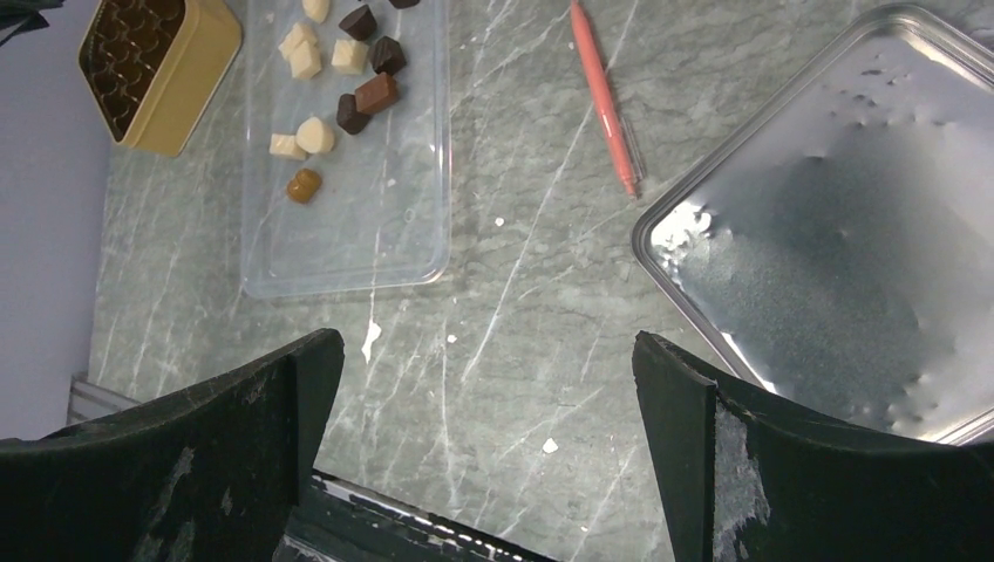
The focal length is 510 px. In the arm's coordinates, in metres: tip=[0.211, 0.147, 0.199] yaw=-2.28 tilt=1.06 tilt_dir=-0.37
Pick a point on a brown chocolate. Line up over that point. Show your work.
Brown chocolate: at (378, 94)
Going straight down, the gripper lands at: (657, 334)
Offset right in the picture ≈ -0.212 m
Offset up in the picture ≈ 0.193 m
Picture right, in the arm's axes = (cos(yaw), sin(yaw)) = (cos(-2.28), sin(-2.28)) = (-0.651, -0.759)
Picture up, in the arm's axes = (-sin(yaw), cos(yaw)) = (0.759, -0.651)
Move = offset right × picture right + offset up × picture up = -0.212 × (-0.651, -0.759) + 0.193 × (0.759, -0.651) = (0.284, 0.035) m
New position = tip + move = (0.211, 0.147) + (0.284, 0.035) = (0.495, 0.182) m
Length of the move = √(0.284² + 0.035²) = 0.286 m
Already lined up (within 0.02 m)? 0.286 ≥ 0.02, so no
